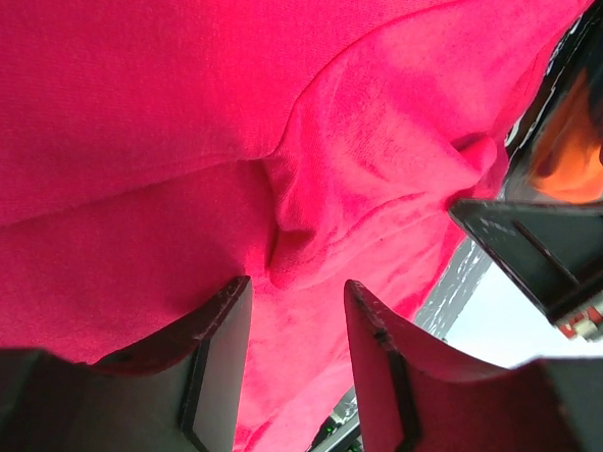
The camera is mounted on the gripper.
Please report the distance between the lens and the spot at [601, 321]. about 19.9 centimeters
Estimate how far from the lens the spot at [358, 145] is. about 14.0 centimeters
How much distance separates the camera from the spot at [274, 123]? about 10.3 centimeters
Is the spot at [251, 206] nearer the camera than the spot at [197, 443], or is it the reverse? the spot at [197, 443]
